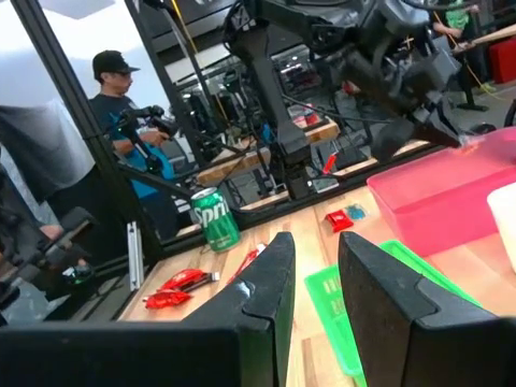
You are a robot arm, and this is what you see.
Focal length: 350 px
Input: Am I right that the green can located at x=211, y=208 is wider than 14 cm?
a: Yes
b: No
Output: b
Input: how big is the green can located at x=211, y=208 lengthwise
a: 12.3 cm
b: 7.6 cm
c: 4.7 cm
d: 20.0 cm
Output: a
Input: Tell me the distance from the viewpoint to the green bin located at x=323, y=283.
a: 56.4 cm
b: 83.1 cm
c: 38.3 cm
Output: c
